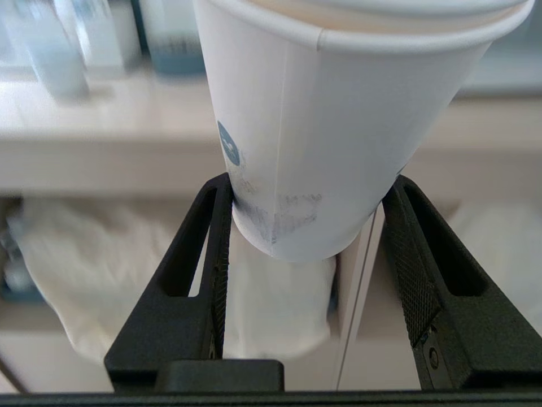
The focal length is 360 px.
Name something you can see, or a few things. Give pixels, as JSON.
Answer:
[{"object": "cup", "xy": [333, 125]}]

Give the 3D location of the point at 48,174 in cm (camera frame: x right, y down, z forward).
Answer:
(-32.8, -4.3, 54.7)

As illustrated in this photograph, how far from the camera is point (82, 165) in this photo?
0.535m

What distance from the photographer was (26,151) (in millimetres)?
523

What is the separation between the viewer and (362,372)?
0.879 metres

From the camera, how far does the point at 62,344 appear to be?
837 mm

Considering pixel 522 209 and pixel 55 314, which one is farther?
pixel 55 314

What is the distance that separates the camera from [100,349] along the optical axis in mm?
804

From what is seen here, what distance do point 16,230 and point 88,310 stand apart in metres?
0.258

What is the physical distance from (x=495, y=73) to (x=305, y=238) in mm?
636

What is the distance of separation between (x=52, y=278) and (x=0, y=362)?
11.11 inches

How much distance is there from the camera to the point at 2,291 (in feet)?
2.857

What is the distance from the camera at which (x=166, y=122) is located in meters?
0.531

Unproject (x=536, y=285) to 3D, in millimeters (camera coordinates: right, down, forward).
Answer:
(565, 174, 762)

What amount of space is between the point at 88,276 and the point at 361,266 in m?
0.585

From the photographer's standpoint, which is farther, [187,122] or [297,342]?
[297,342]

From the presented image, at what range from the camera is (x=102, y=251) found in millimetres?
804
